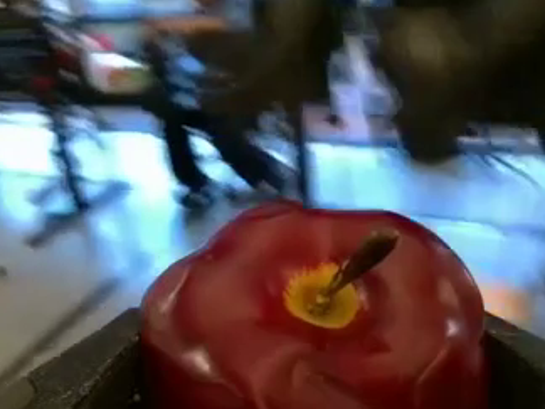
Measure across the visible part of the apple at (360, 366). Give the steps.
Real size ≈ 5.7 cm
Edge pixels: (143, 366), (488, 366)
Size in pixels = 488 - 143 = 345 px
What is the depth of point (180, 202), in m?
3.14
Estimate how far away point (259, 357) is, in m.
0.08
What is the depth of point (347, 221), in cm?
9.8
